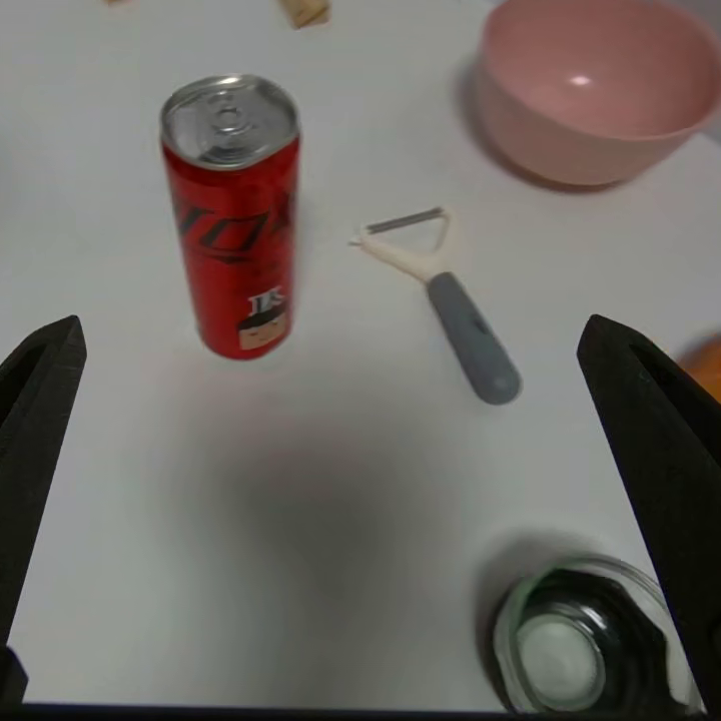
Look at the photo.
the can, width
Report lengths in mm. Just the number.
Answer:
50
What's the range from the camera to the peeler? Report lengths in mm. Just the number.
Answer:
352
